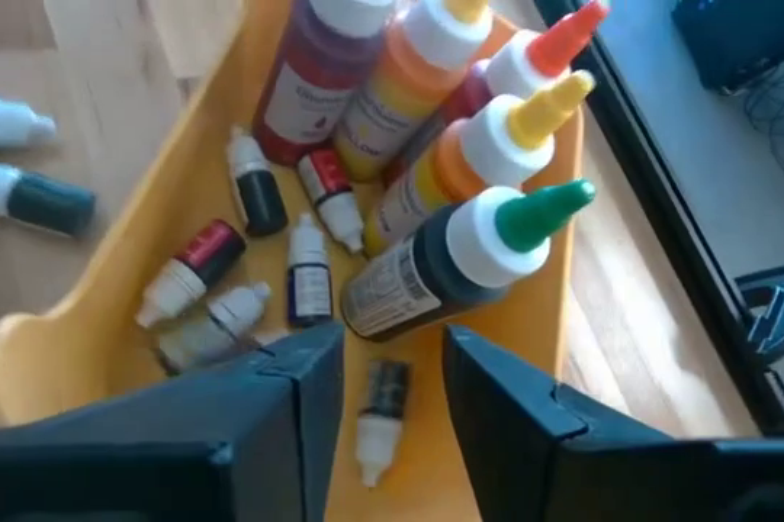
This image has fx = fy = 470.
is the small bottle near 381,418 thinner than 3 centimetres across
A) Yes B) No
A
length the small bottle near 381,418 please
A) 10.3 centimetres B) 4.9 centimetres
B
